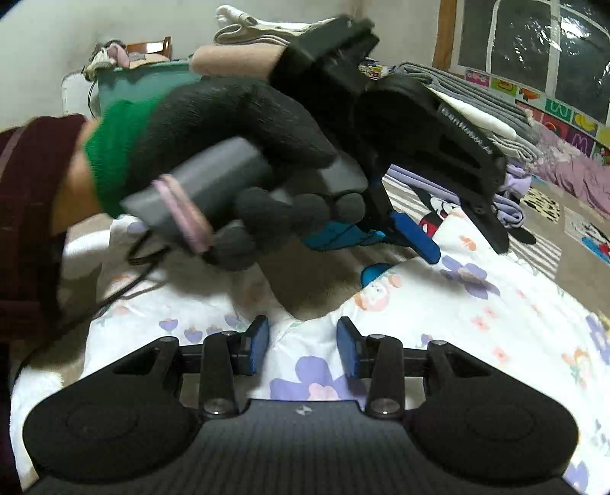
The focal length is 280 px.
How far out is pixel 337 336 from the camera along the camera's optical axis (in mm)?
145

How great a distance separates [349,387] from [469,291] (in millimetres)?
132

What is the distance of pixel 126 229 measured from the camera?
0.746 feet

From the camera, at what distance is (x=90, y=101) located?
0.90 m

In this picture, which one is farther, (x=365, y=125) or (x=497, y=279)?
(x=497, y=279)

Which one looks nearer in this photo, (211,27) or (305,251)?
(305,251)

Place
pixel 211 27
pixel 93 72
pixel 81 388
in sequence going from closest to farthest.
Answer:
1. pixel 81 388
2. pixel 93 72
3. pixel 211 27

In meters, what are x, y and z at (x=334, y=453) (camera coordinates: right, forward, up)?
(0.006, 0.043, -0.036)

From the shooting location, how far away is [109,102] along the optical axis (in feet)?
2.70

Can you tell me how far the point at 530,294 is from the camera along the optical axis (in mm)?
193

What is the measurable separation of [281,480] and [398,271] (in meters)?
0.17

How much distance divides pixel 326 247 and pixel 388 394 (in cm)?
17.7

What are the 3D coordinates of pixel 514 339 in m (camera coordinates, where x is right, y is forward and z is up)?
(0.150, 0.152, -0.058)

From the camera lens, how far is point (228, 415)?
0.176ft

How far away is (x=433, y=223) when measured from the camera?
1.015ft

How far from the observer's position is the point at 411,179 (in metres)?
0.41

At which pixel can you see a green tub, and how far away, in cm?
(144, 84), 83.5 cm

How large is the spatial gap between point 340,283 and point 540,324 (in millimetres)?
172

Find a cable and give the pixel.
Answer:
(140, 262)
